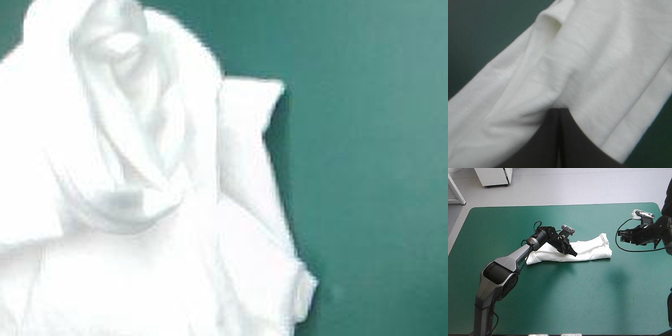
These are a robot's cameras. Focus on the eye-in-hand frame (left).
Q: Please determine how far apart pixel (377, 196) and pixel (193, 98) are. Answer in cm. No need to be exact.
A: 6cm
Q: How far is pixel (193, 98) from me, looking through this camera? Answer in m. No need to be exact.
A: 0.26m
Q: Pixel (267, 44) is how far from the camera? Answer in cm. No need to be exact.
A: 27cm
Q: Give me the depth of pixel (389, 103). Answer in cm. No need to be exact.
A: 25cm
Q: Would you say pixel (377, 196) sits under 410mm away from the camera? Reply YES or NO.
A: YES
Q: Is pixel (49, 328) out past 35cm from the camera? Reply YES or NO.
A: NO
